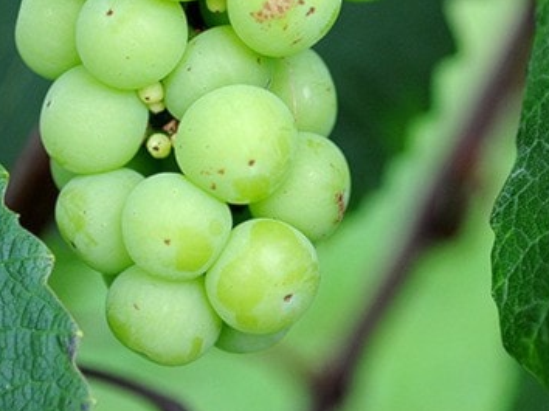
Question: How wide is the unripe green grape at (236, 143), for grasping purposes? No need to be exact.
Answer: 15 mm.

